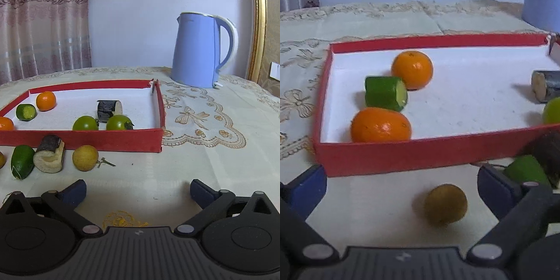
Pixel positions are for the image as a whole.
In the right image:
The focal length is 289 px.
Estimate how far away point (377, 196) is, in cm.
19.0
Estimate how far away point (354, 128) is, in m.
0.20
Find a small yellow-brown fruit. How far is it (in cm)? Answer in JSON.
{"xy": [445, 204], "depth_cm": 16.3}
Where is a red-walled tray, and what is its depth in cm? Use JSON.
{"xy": [396, 154], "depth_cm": 19.7}
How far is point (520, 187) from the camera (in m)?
0.10
